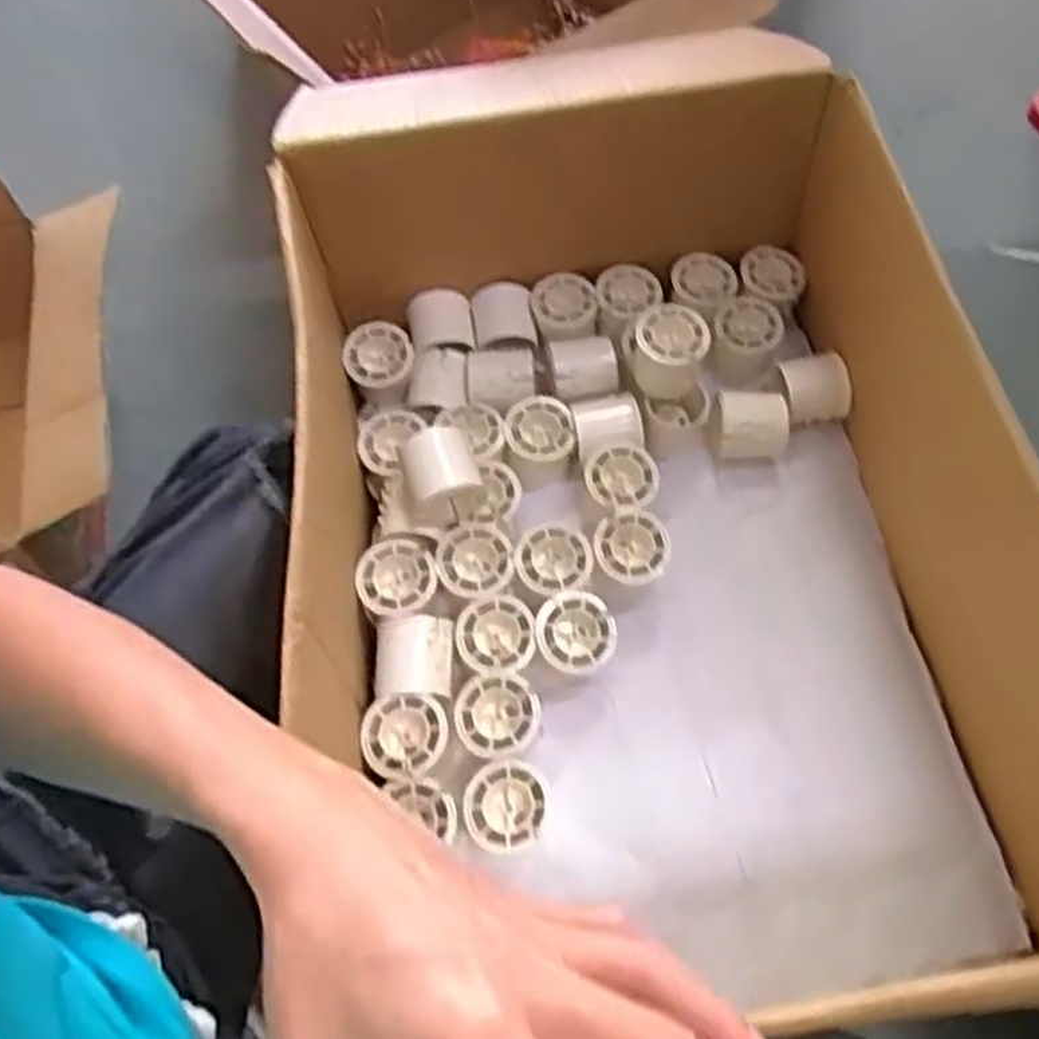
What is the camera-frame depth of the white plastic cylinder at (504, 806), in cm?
63.4
